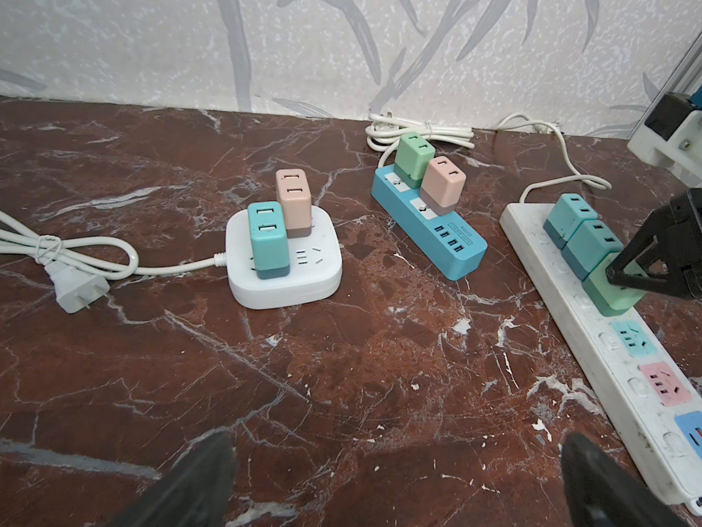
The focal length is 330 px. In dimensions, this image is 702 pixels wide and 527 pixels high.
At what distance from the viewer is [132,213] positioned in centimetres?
37.0

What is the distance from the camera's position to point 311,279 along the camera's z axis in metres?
0.297

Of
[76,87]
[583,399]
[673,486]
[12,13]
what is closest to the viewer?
[673,486]

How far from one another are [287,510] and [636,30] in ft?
2.698

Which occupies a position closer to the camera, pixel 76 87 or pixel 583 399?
pixel 583 399

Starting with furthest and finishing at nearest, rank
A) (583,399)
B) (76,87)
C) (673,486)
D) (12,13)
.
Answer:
(76,87), (12,13), (583,399), (673,486)

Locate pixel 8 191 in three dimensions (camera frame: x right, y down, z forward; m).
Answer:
(-0.327, -0.066, 0.373)

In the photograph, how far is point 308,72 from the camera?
1.727 ft

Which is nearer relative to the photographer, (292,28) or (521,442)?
(521,442)

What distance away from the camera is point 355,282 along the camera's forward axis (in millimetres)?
336

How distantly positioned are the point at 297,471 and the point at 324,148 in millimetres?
377

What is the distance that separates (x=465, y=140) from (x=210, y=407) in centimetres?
47.7

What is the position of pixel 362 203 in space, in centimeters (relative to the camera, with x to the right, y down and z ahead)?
(1.8, -7.0, 41.4)

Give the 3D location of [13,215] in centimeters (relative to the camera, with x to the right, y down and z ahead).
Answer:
(-30.7, -4.2, 35.5)

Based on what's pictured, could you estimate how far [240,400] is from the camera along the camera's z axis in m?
0.259

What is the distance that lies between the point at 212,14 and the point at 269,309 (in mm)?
394

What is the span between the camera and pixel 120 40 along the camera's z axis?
480mm

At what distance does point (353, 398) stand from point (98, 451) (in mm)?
164

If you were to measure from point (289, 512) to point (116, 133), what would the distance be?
0.451 m

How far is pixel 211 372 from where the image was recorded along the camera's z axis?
0.891ft

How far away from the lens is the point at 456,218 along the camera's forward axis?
1.199 feet

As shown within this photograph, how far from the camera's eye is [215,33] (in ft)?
1.581
